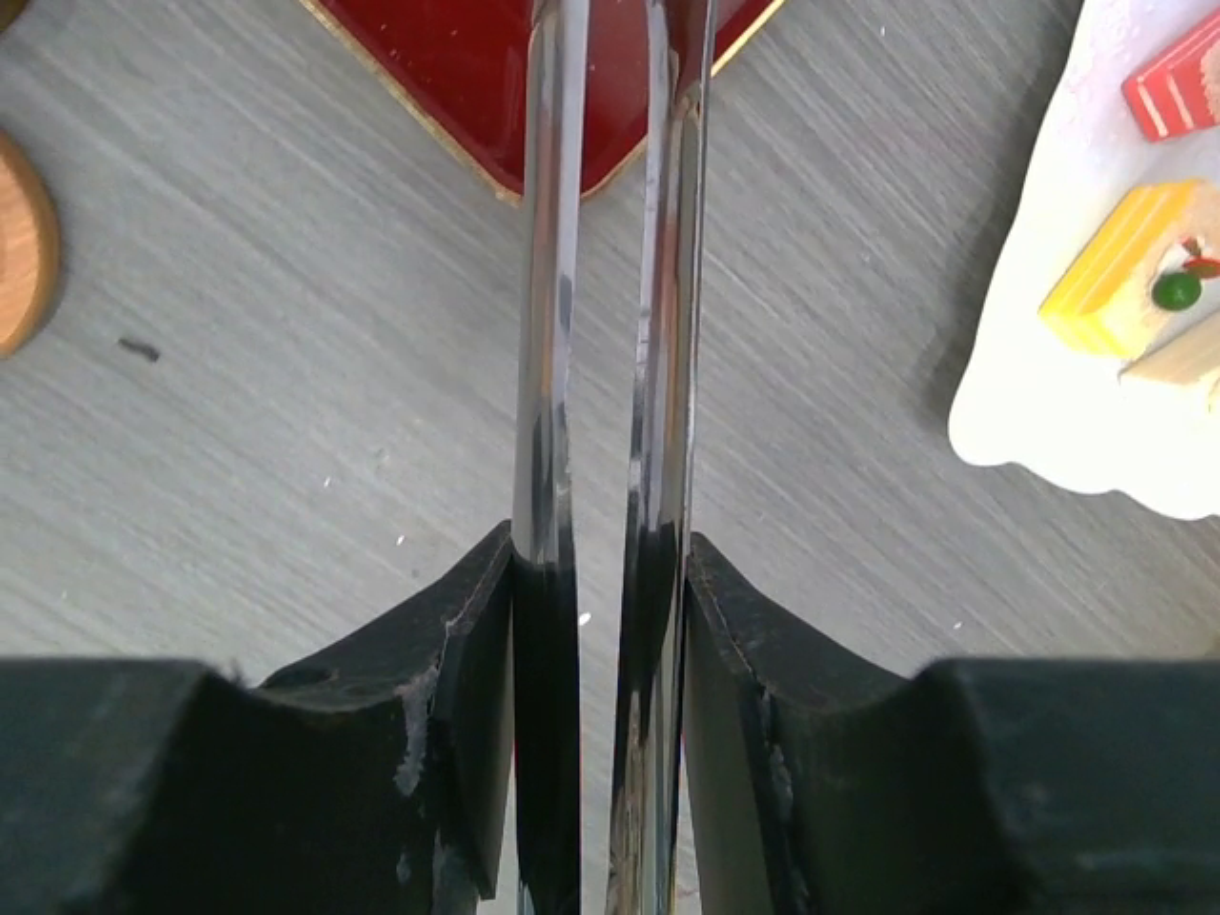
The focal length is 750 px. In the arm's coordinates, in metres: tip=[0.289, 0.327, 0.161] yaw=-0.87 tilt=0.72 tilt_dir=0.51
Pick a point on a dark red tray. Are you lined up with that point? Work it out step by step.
Dark red tray: at (447, 56)
Spot straight below the gripper: (599, 547)
Offset right in the image ≈ -0.033 m
Offset up in the image ≈ 0.133 m
Image right, in the arm's axes = (cos(yaw), sin(yaw)) = (cos(-0.87), sin(-0.87)) = (0.645, -0.764)
Image up, in the arm's axes = (-sin(yaw), cos(yaw)) = (0.764, 0.645)
Move = offset right × image right + offset up × image up = -0.033 × (0.645, -0.764) + 0.133 × (0.764, 0.645) = (0.080, 0.111) m
Target = tip + move = (0.289, 0.327) + (0.080, 0.111) = (0.369, 0.438) m
Distance to move = √(0.080² + 0.111²) = 0.137 m
Lined up (within 0.02 m)? 0.137 ≥ 0.02, so no
